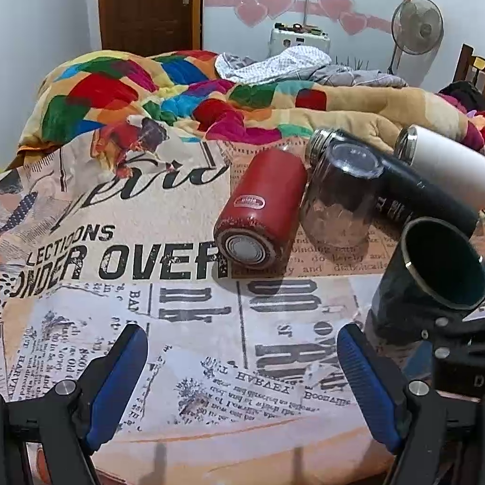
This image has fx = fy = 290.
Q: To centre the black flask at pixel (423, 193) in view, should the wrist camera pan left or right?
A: right
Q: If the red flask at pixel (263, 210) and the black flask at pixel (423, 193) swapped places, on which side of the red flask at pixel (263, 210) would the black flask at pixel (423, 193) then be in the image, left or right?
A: left
